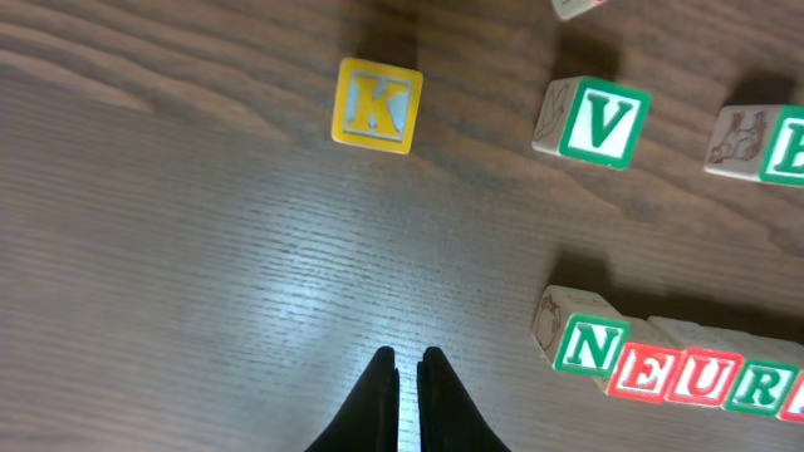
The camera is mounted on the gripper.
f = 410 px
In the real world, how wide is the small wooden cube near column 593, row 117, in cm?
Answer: 3.9 centimeters
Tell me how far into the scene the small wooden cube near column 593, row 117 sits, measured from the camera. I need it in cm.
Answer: 15.4 centimeters
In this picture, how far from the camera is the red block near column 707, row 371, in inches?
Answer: 7.5 inches
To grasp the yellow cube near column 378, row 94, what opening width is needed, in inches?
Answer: 1.2 inches
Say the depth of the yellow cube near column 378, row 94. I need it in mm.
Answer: 149 millimeters
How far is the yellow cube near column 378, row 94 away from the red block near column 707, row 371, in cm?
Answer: 19.5 centimeters
